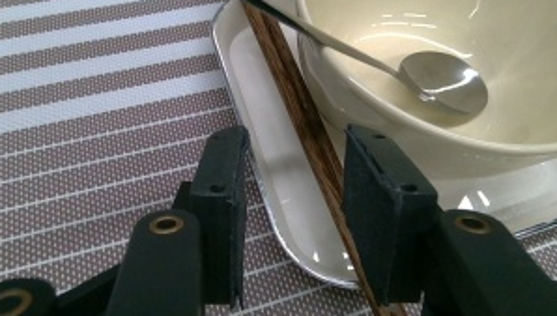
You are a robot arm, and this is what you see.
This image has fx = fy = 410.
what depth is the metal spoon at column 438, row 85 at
189 millimeters
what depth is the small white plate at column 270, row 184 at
172 millimeters
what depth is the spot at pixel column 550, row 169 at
192 millimeters
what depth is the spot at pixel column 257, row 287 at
158 millimeters
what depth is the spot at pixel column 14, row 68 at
190 millimeters
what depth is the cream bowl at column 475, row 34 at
196 millimeters
